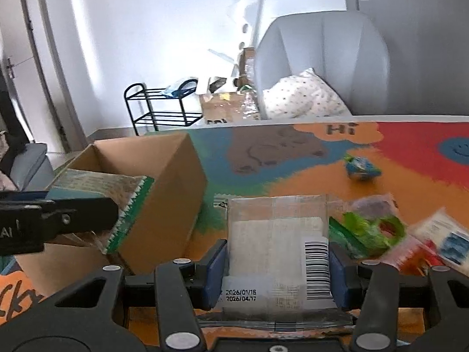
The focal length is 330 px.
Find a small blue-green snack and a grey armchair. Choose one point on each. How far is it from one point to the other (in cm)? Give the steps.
Small blue-green snack: pixel (360, 170), depth ≈ 39.9 cm
Grey armchair: pixel (343, 45), depth ≈ 106.0 cm
Difference across the image ≈ 44.6 cm
Depth difference = 106.0 − 39.9 = 66.1 cm
Straight-line distance = √(difference across the image² + depth difference²) = √(44.6² + 66.1²) = 79.7 cm
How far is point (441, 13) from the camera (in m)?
1.596
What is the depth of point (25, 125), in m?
2.753
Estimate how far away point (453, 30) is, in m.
1.628
